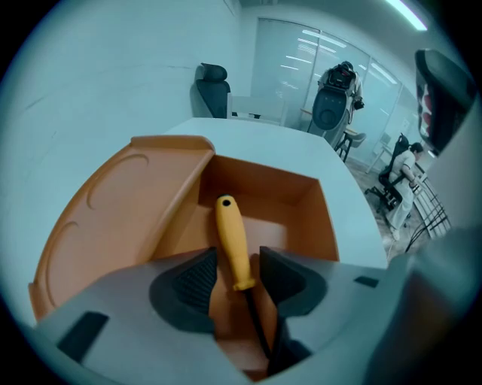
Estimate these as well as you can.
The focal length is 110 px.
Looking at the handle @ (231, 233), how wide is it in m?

Around 0.021 m across.

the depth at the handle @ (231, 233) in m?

0.097 m from the camera.

